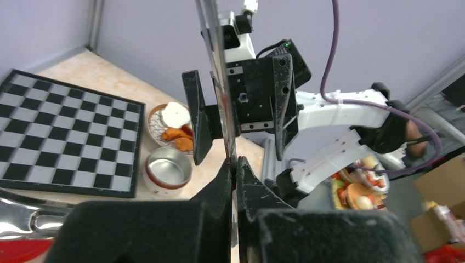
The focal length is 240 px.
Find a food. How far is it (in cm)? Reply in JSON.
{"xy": [175, 112], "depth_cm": 74.4}
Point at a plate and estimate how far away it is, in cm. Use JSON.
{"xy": [156, 125], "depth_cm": 68.7}
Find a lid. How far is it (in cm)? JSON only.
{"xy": [20, 251], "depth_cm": 36.9}
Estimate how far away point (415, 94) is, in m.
0.756
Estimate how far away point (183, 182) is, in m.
0.563
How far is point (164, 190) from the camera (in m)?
0.546
